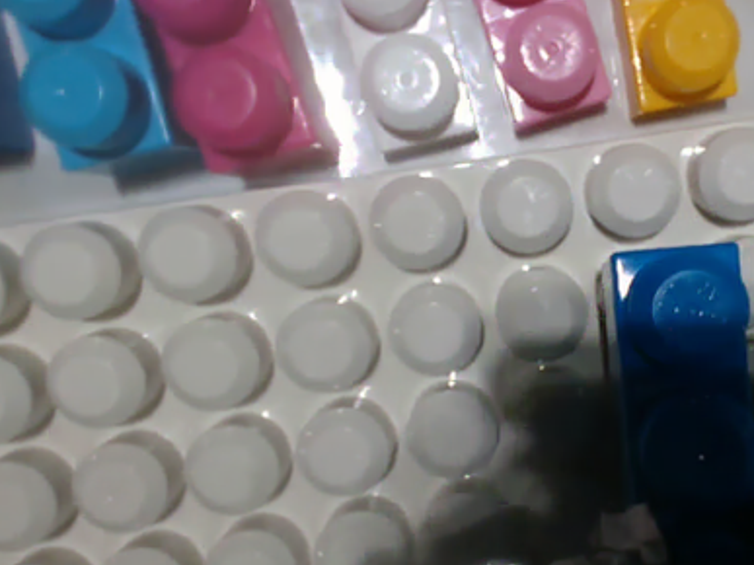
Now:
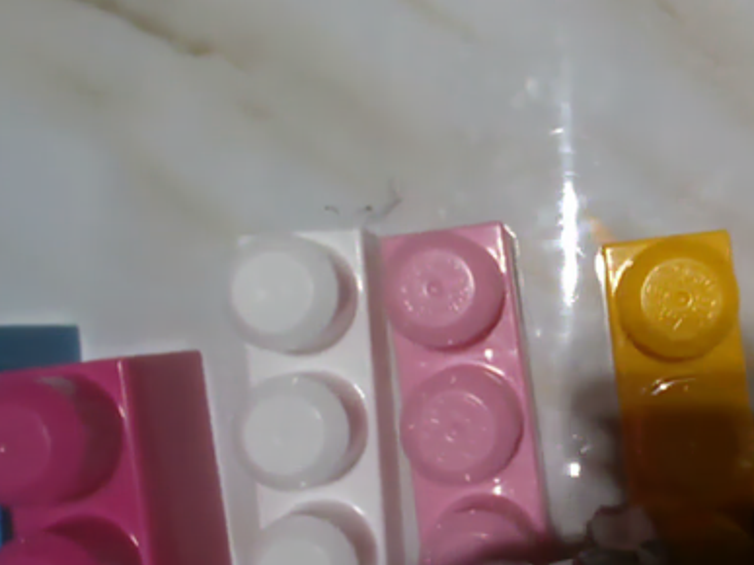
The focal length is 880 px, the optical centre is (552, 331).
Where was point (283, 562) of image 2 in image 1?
out of view
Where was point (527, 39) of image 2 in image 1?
out of view
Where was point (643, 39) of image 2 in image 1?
out of view
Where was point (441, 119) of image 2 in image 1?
out of view
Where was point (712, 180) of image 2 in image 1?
out of view
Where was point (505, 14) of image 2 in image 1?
out of view
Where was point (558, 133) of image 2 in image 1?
out of view
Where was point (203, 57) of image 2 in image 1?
out of view
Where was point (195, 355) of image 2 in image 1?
out of view
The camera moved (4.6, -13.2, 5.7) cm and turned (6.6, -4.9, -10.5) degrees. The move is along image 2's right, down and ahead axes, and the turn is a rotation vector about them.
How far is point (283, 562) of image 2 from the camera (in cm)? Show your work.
In image 1: out of view, so can't triangulate
Depth by eye ≈ 19.7 cm
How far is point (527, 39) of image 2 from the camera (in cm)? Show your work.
In image 1: out of view, so can't triangulate
Depth by eye ≈ 23.1 cm
